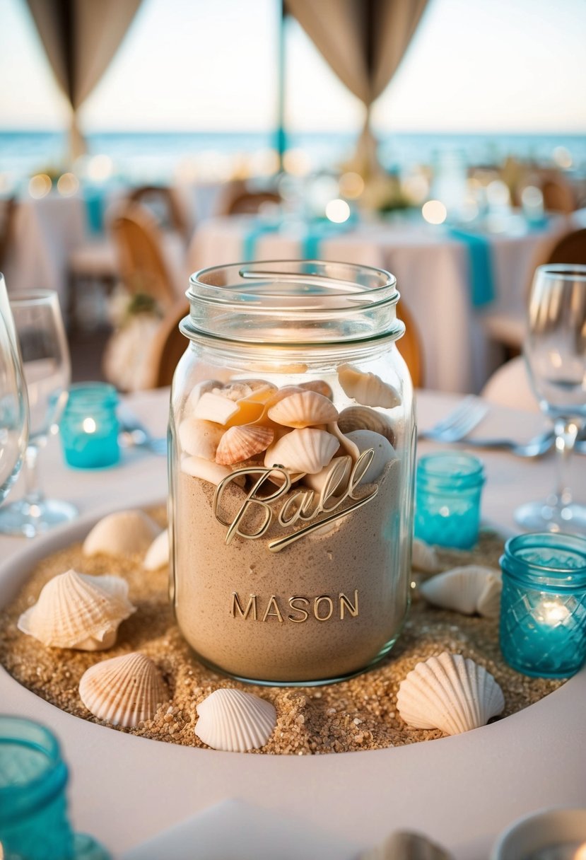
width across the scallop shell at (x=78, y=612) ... 4.5 cm
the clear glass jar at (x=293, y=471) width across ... 9.0 cm
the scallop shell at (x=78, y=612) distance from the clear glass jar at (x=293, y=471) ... 10.6 cm
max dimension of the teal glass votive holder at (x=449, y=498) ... 4.4 cm
